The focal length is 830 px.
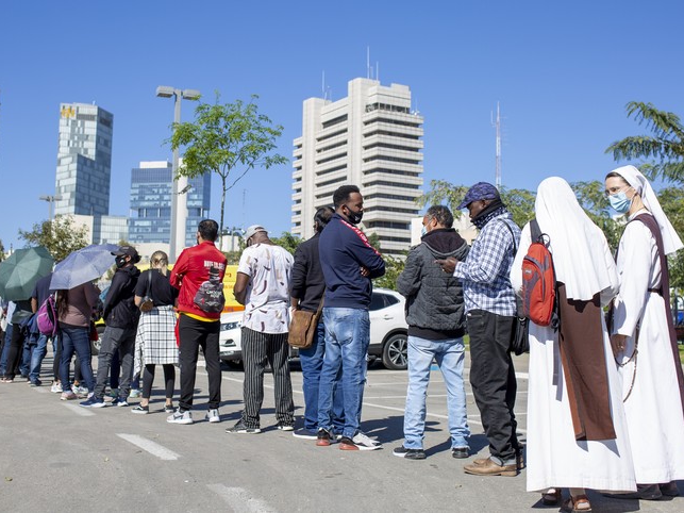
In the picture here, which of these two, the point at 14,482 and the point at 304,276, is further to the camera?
the point at 304,276

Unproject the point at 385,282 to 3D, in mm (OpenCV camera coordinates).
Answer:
(2852, 1706, 54504)

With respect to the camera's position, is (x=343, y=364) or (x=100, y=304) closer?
(x=343, y=364)

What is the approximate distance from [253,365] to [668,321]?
3.93 meters

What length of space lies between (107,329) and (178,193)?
16999 millimetres

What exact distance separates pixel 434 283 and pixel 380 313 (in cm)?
1059

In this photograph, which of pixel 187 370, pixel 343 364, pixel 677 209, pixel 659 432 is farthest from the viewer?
pixel 677 209

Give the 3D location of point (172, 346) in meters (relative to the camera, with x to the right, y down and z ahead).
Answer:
(-1.92, 1.02, 9.44)

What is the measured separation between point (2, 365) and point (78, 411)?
18.0 feet

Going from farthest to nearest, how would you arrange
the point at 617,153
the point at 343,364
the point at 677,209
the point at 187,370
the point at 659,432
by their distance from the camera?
the point at 677,209 → the point at 617,153 → the point at 187,370 → the point at 343,364 → the point at 659,432

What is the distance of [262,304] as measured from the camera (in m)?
7.97

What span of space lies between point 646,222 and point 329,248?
268cm

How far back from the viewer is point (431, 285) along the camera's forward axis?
6532 millimetres

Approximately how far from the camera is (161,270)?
9.96 m

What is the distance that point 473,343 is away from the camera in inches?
236

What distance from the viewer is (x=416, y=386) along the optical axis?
651cm

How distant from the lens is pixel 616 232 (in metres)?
30.7

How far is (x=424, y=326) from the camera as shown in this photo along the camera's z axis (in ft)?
21.3

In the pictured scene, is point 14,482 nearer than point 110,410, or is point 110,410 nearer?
point 14,482

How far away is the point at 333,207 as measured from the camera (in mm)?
7473

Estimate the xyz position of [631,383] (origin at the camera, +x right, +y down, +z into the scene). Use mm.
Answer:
(1825, 802, 5256)

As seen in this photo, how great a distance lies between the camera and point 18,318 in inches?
529

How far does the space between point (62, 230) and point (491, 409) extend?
48673 mm
